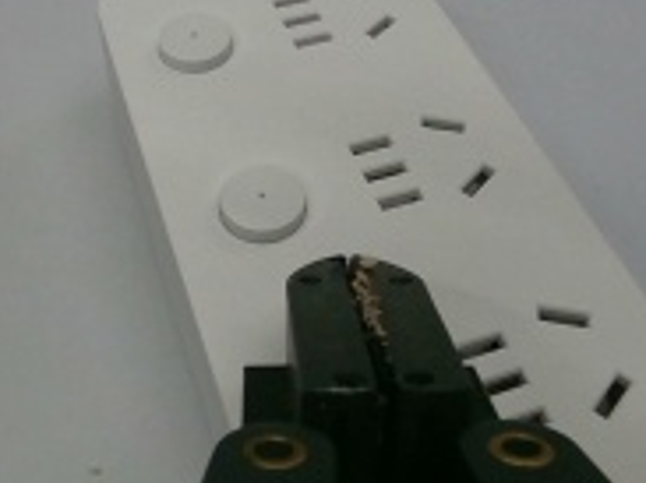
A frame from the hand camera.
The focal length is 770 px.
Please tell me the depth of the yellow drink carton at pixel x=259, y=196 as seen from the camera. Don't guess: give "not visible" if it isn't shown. not visible
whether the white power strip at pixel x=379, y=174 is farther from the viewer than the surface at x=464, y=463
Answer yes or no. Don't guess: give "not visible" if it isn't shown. yes
